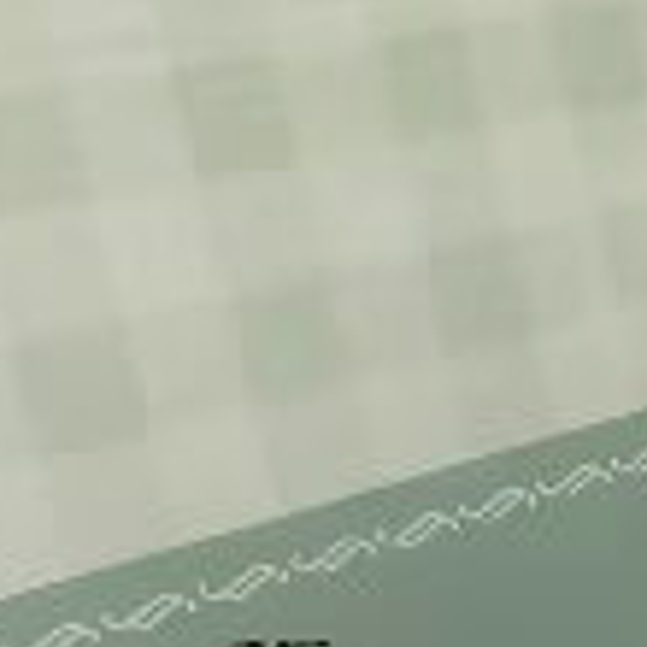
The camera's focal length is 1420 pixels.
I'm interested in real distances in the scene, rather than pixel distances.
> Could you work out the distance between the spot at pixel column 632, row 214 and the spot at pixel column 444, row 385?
11.0 centimeters
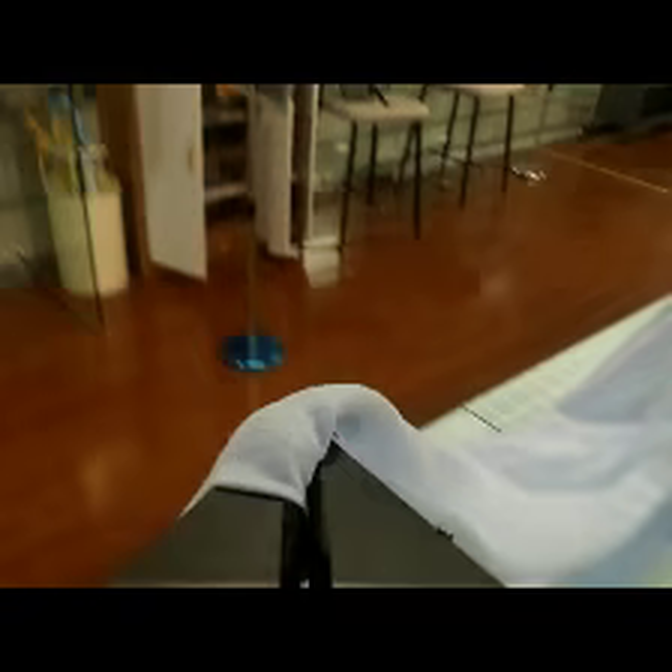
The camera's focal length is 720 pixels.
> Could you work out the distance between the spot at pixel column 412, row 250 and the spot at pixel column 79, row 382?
189.0 centimeters
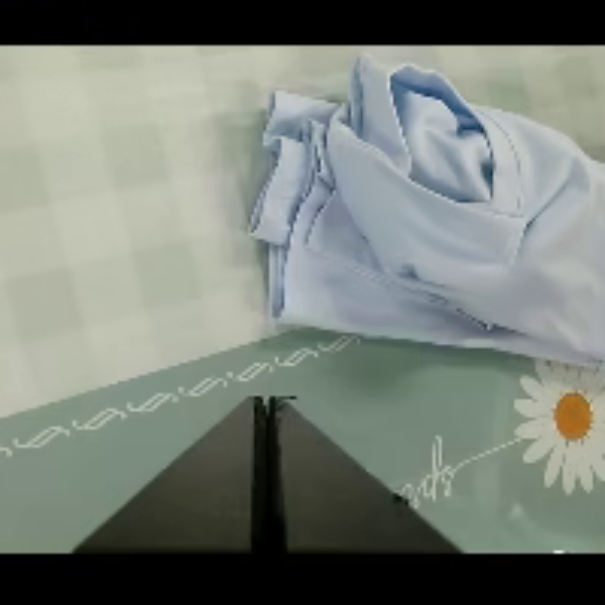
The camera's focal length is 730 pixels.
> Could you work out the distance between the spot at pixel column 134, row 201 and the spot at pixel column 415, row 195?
17.8 centimeters
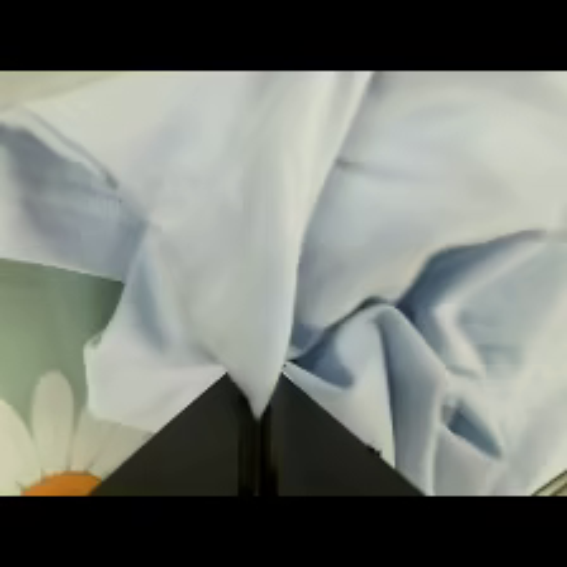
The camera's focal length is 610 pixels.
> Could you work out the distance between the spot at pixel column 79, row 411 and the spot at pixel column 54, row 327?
3.6 centimeters
